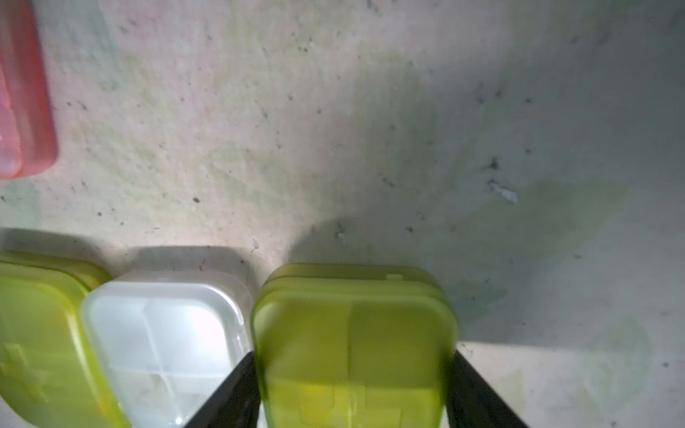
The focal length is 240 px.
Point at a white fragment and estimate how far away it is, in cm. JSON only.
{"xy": [510, 195], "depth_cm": 8.3}
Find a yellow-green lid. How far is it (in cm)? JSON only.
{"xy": [376, 361], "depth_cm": 8.2}
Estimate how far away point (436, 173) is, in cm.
8.4
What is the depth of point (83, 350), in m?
0.108
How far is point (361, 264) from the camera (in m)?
0.099
